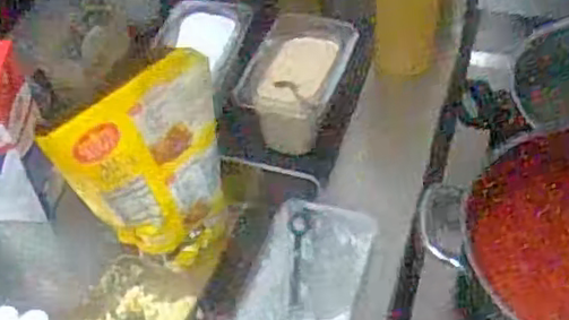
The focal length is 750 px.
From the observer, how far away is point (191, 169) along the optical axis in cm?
69.5

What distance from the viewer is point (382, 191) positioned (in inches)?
37.67

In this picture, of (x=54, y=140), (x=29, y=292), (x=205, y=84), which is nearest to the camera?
(x=54, y=140)

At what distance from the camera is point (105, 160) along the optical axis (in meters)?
0.633

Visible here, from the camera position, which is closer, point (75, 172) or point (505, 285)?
point (75, 172)

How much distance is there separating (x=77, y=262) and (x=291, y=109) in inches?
12.49

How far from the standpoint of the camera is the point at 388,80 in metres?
0.929

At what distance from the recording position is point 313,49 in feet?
2.817

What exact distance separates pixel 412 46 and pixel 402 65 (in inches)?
0.98

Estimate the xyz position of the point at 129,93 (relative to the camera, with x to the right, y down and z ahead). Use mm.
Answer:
(-130, -56, 631)

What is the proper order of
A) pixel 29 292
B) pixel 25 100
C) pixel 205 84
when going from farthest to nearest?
pixel 29 292 > pixel 25 100 > pixel 205 84

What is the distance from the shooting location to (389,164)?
3.135 feet

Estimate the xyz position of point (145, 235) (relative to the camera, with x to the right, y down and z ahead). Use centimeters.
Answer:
(-13.2, 7.2, 71.1)

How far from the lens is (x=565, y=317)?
27.65 inches

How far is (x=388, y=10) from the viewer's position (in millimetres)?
899

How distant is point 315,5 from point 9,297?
1.601 feet

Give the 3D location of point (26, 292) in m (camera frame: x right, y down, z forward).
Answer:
(-0.292, 0.150, 0.848)

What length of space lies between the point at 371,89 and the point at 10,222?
451 millimetres

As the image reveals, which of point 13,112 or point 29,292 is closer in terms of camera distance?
point 13,112

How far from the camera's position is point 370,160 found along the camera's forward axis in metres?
0.946

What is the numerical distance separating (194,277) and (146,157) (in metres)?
0.156

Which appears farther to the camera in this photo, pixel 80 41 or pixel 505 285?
pixel 80 41

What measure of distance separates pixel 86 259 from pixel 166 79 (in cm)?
33.7
